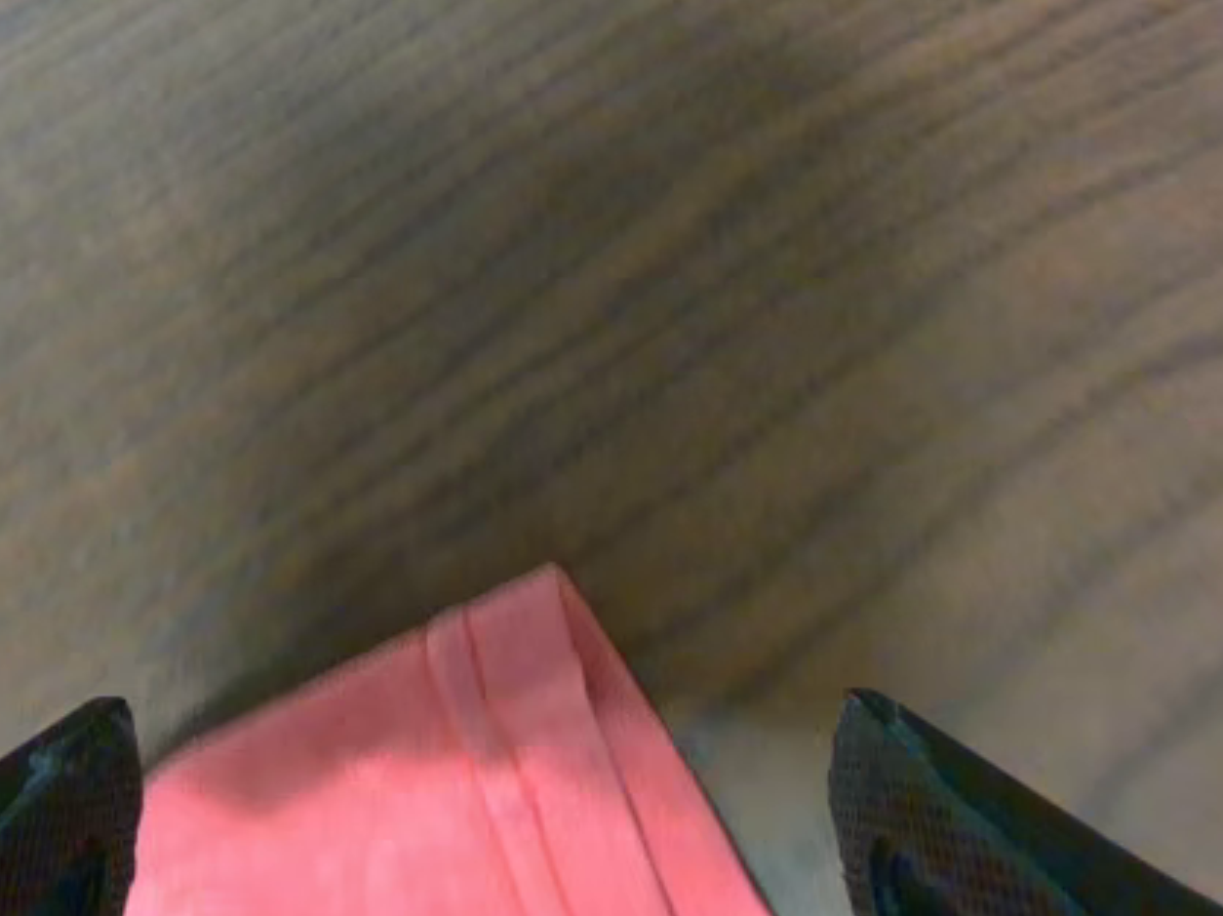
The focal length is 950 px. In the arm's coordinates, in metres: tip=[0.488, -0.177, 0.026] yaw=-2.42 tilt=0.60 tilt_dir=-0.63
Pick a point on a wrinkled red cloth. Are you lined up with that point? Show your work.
Wrinkled red cloth: at (449, 809)
Where the gripper would land if lowered vertically: (512, 723)
Gap right in the image ≈ -0.009 m
Gap up in the image ≈ -0.012 m
Image right, in the arm's axes = (cos(yaw), sin(yaw)) = (cos(-2.42), sin(-2.42)) = (-0.751, -0.661)
Image up, in the arm's axes = (-sin(yaw), cos(yaw)) = (0.661, -0.751)
Move = gap right × image right + gap up × image up = -0.009 × (-0.751, -0.661) + (-0.012) × (0.661, -0.751) = (-0.001, 0.015) m
Target = tip + move = (0.488, -0.177) + (-0.001, 0.015) = (0.487, -0.162) m
Distance to move = √((-0.001)² + 0.015²) = 0.015 m
Lined up (within 0.02 m)? 0.015 < 0.02, so yes
